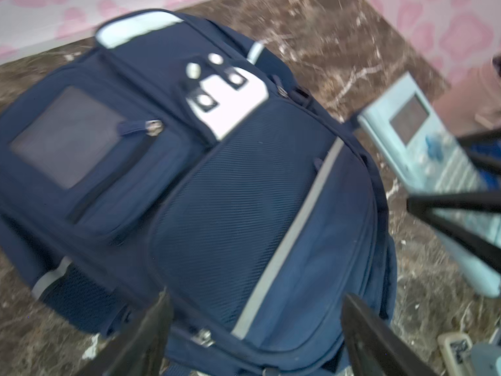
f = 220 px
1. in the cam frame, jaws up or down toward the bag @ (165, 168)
Up.
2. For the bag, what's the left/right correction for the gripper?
Left 7.5 cm.
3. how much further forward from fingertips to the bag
11.5 cm.
